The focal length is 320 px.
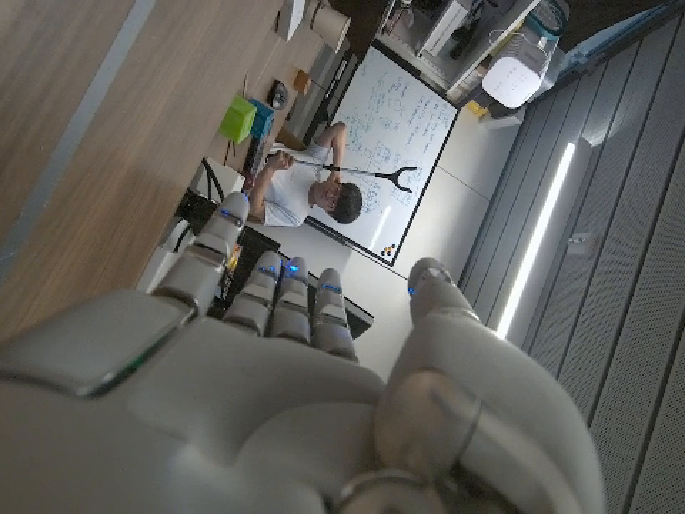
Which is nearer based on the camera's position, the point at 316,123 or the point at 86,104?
the point at 86,104

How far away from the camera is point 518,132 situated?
2604 millimetres

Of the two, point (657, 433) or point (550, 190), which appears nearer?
point (657, 433)

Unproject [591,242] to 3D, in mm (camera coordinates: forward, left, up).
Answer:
(1565, -1270, 69)

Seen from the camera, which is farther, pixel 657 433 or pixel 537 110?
pixel 537 110

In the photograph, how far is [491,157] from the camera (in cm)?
256.6

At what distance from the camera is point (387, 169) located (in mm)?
2087

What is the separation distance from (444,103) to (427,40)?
1.207 feet

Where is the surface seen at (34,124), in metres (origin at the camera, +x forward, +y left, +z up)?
(0.209, 0.194, 0.077)

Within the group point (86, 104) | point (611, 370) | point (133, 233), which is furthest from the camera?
point (611, 370)

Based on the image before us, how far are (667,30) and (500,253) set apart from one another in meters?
1.386

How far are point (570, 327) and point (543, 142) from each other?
1.386 m

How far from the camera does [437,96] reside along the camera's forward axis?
2.139 meters

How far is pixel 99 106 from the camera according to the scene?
0.254 meters

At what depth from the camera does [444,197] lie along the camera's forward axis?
2.484 metres

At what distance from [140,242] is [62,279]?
12.8 cm

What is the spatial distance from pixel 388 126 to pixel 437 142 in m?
0.355

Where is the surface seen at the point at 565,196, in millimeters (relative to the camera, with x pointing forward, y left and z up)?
(1781, -1289, 321)

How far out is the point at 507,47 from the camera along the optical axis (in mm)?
1747

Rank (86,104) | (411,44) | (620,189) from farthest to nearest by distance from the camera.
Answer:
1. (411,44)
2. (620,189)
3. (86,104)

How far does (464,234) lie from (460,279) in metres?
0.330

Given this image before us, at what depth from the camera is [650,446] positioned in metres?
1.042

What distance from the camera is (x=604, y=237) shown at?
5.051 ft
